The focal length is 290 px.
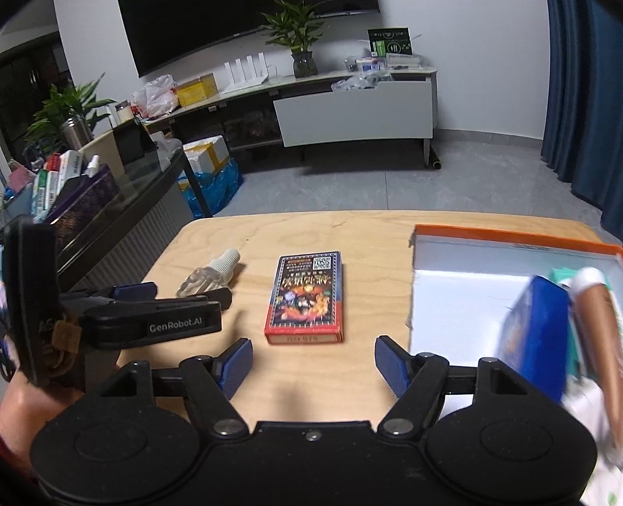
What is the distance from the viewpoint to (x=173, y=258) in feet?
1.16

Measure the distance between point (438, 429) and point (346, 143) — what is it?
1.62 m

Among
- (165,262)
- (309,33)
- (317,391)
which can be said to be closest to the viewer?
(317,391)

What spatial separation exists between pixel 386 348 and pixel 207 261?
0.27m

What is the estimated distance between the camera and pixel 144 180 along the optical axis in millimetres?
465

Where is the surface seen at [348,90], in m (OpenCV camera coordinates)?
(0.130, -0.675, 0.912)

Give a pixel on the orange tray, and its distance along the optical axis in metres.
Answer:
[506, 235], 0.204 metres

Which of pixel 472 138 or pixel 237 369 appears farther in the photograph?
pixel 472 138

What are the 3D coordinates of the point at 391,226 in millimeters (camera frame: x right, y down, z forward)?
(87, -53, 312)

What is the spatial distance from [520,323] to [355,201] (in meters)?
0.98

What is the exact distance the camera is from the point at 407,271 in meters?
0.26

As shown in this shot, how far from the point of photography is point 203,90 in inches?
47.84

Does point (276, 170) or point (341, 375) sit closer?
point (341, 375)

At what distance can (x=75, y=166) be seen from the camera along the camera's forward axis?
0.42 m

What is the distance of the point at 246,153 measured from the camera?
1.48 metres

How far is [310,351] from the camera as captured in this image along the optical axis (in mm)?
222

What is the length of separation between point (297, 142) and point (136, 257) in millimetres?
850

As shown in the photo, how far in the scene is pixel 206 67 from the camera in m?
1.26
